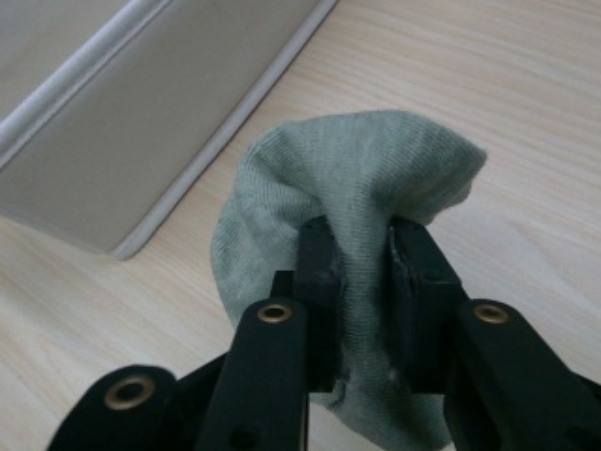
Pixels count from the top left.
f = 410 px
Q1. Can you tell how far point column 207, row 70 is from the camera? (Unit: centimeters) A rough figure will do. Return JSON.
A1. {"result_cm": 23}

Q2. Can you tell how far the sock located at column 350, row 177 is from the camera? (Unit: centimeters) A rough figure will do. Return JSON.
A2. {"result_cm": 9}

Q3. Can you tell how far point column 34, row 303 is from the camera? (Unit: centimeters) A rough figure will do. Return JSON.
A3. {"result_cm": 25}

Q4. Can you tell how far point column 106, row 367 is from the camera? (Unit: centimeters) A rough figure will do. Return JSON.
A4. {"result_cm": 23}

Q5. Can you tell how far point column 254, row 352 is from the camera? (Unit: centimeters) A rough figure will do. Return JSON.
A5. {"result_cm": 6}

